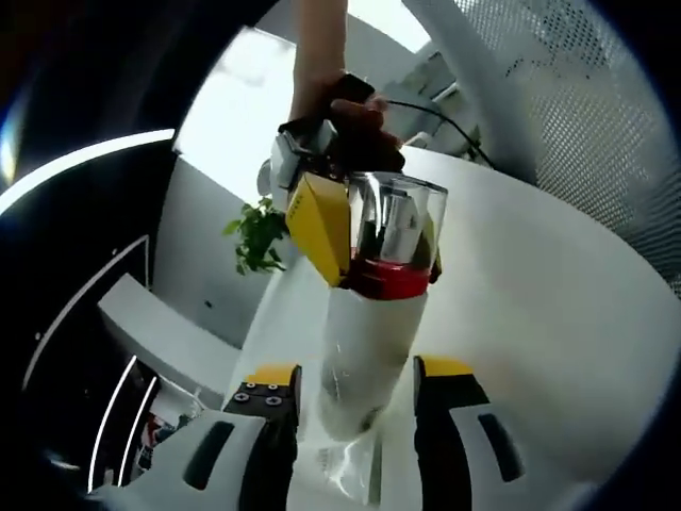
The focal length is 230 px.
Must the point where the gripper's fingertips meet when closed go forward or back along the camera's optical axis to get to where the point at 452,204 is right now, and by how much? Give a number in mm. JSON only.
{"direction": "forward", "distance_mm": 84}

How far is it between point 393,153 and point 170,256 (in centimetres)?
363.1

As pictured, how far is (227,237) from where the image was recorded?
2.539 meters

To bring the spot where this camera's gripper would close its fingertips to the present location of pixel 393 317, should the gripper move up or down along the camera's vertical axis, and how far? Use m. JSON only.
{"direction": "up", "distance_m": 0.024}

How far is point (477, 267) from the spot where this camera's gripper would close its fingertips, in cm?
10.8

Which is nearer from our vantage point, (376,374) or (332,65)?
(376,374)

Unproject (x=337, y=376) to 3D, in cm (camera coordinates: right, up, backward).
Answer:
(-0.4, -6.3, -10.6)

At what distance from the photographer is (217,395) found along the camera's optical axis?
1926 mm

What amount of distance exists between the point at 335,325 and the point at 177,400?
5.646 m

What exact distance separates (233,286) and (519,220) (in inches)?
126.98

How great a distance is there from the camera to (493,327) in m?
0.106

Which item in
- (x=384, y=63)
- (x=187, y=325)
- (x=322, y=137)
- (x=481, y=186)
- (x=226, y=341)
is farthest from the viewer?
(x=226, y=341)

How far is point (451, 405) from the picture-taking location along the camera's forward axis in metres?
0.060

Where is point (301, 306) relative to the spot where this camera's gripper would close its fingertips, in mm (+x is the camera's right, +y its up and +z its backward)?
(-93, -62, -362)

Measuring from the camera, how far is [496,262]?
128 mm

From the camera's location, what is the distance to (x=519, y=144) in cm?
12.7

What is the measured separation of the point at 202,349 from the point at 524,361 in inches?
121.07

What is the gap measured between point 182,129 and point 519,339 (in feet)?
10.414

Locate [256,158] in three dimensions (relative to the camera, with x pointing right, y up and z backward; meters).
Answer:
(-0.948, 1.050, -2.144)

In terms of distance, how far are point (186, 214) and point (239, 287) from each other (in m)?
1.253

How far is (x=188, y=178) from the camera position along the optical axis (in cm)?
218.3

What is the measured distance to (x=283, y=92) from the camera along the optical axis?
1.817m

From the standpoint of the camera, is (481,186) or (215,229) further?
(215,229)

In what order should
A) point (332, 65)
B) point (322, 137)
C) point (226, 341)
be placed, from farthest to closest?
point (226, 341) > point (332, 65) > point (322, 137)

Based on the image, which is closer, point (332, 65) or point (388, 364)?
point (388, 364)

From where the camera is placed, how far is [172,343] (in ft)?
6.524

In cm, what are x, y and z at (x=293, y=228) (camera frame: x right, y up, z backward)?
(-2.3, 1.2, -9.7)
